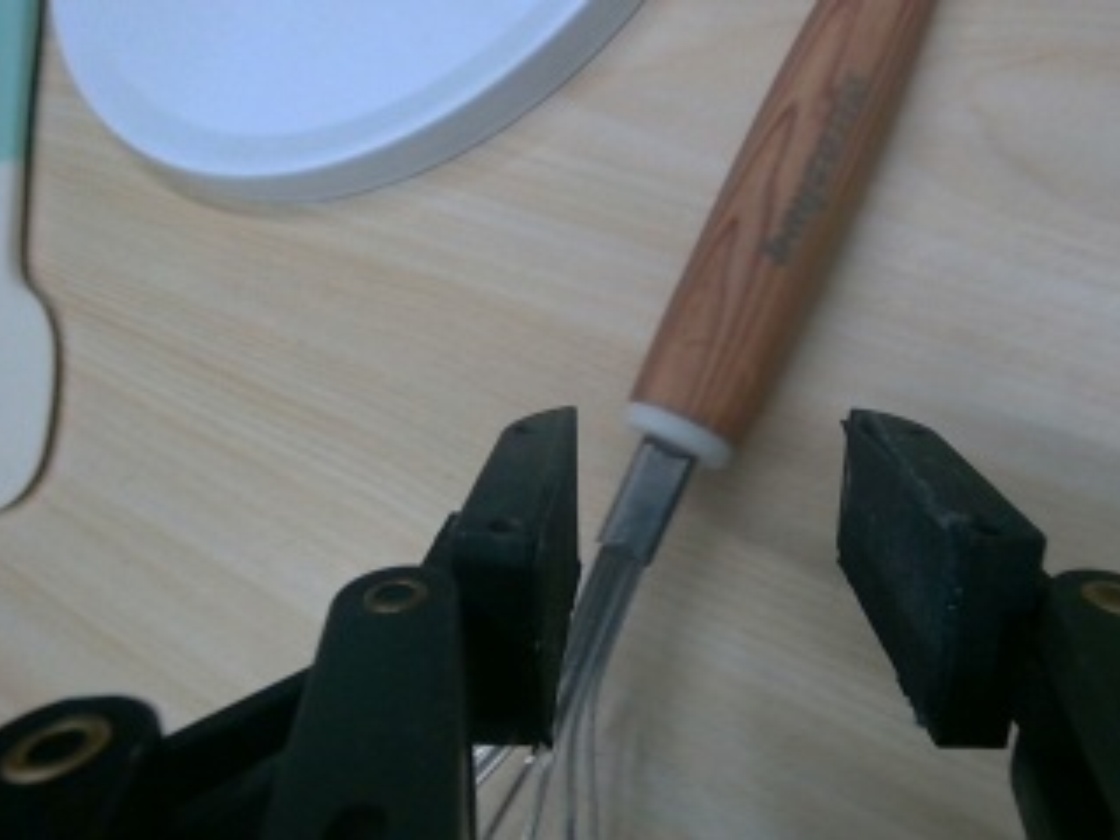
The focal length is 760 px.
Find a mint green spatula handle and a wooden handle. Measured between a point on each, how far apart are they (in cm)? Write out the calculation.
Mint green spatula handle: at (15, 99), depth ≈ 23.0 cm
Wooden handle: at (789, 194), depth ≈ 13.3 cm
Difference in the image plane ≈ 22.5 cm
Depth difference = 23.0 - 13.3 = 9.7 cm
Straight-line distance = √(difference in the image plane² + depth difference²) = √(22.5² + 9.7²) = 24.5 cm
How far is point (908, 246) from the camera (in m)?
0.14
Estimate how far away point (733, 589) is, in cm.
14.2
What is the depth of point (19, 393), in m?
0.21
